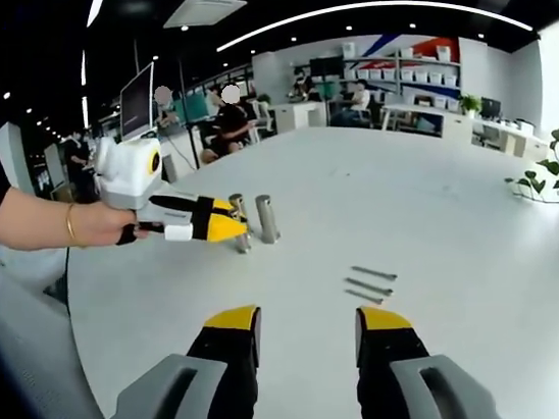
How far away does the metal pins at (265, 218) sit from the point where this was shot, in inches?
10.9in
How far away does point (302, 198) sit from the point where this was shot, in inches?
15.3in
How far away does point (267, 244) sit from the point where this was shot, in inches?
11.5in
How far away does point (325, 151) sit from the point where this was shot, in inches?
25.3in
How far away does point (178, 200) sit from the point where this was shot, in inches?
9.7in
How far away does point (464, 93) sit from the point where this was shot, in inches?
112.5in
